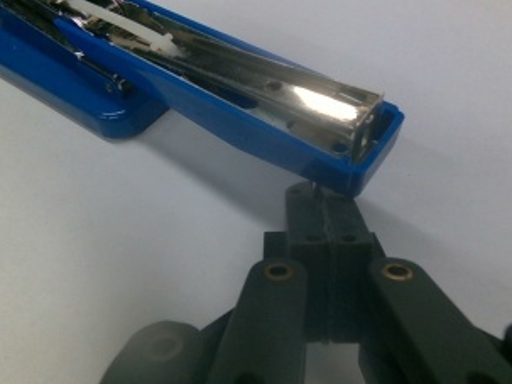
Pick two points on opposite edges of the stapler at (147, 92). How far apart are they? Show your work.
True size ≈ 4.5 cm
Edges: (130, 136), (179, 15)
Size in the image = √((179 - 130)² + (136 - 15)²) = 131 px
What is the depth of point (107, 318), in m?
0.10
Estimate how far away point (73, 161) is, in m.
0.13
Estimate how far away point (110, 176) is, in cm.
12.5
